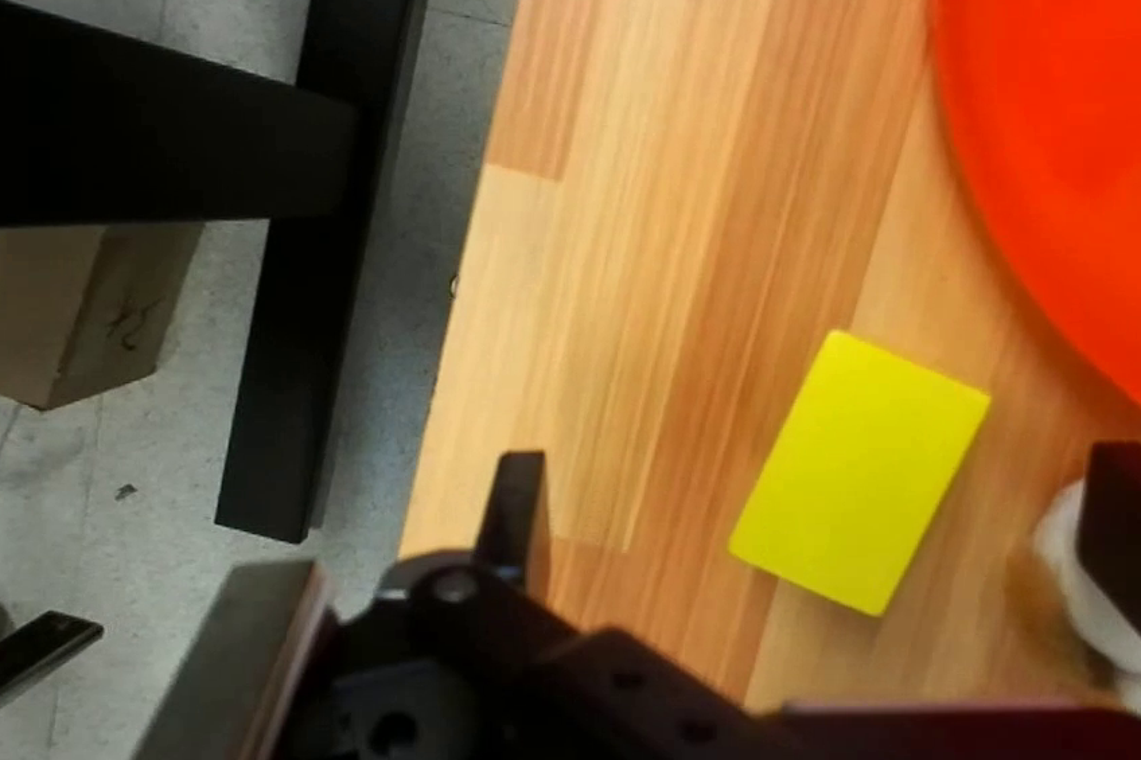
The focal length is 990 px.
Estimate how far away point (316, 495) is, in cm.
77.2
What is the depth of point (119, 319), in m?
0.696
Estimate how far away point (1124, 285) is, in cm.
18.5
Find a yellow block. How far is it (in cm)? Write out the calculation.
Position in the image: (883, 421)
Edge pixels: (803, 586), (911, 363)
Size in the image = sqrt((911 - 803)^2 + (586 - 363)^2) = 248 px
Actual size: about 4.0 cm
Depth = focal length * actual size / size in the image = 990 * 4.0 / 248 = 16.0 cm
